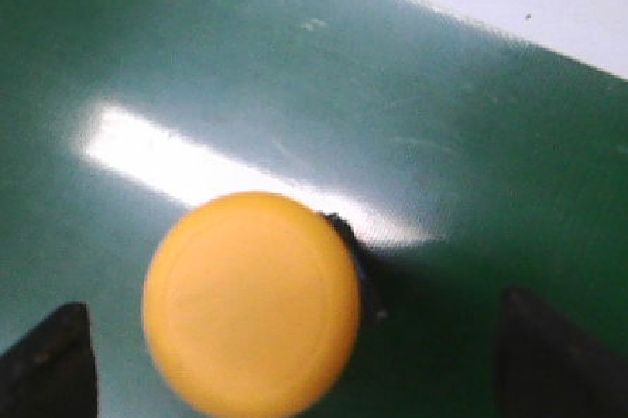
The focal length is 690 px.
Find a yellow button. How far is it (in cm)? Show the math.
Location: (251, 290)
Opposite edges: (143, 308), (359, 308)
Size in pixels = 359 - 143 = 216 px
Actual size: about 4.0 cm
Distance from the camera = focal length * actual size / size in pixels = 690 * 4.0 / 216 = 12.8 cm
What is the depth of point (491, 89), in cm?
19.0
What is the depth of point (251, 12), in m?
0.20
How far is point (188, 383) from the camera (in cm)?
12.4
